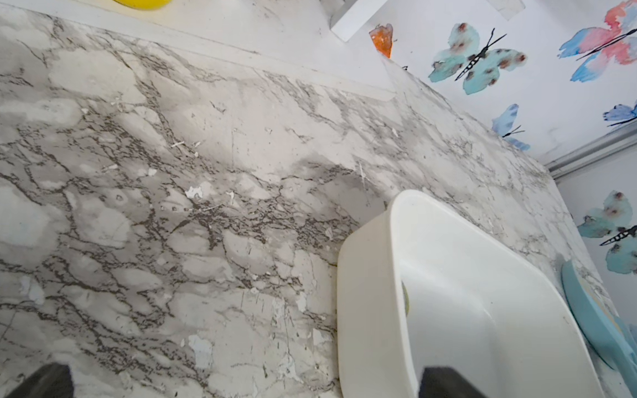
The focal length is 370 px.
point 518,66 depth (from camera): 639 mm
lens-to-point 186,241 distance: 215 mm
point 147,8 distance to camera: 234 mm
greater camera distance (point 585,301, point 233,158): point 585,301
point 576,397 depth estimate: 355 mm
